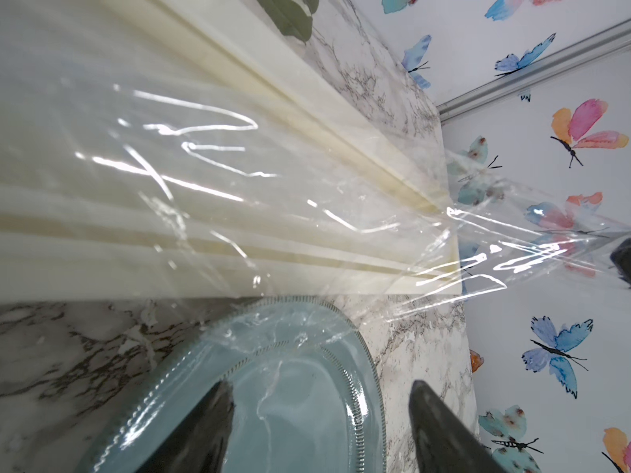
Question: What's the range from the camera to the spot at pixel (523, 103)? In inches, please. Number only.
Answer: 22.6

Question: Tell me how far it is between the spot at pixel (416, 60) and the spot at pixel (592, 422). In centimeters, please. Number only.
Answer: 71.6

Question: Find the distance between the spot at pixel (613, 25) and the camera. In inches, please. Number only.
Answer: 18.5

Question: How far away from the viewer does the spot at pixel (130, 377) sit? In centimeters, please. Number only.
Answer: 11.6

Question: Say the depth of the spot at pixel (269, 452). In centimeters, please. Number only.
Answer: 15.6

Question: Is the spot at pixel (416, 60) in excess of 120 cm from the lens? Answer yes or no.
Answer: no

